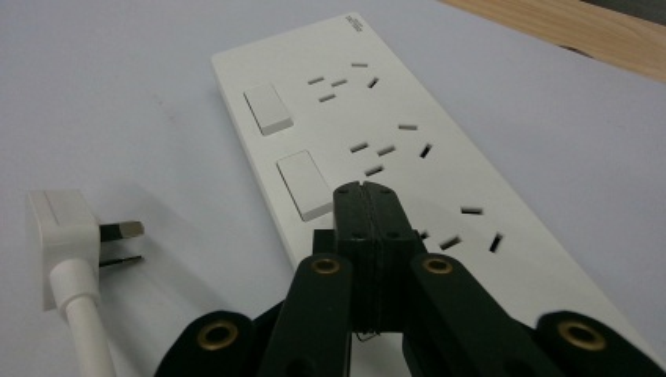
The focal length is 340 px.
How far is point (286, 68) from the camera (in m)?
0.164
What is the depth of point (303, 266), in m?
0.072
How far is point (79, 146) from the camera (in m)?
0.175
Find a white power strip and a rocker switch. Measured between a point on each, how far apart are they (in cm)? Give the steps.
White power strip: pixel (377, 134), depth ~ 14.1 cm
Rocker switch: pixel (303, 186), depth ~ 12.9 cm
Gap across the image ~ 3.6 cm
Depth gap = 14.1 - 12.9 = 1.2 cm
Distance = sqrt(gap across the image**2 + depth gap**2) = sqrt(3.6**2 + 1.2**2) = 3.8 cm
